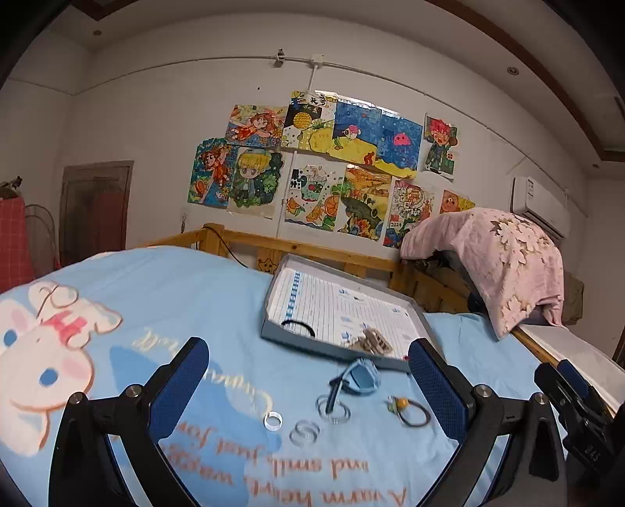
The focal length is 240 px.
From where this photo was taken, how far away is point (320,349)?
35.4cm
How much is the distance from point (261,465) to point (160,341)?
18.6cm
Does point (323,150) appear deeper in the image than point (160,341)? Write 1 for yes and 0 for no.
1
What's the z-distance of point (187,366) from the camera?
8.6cm
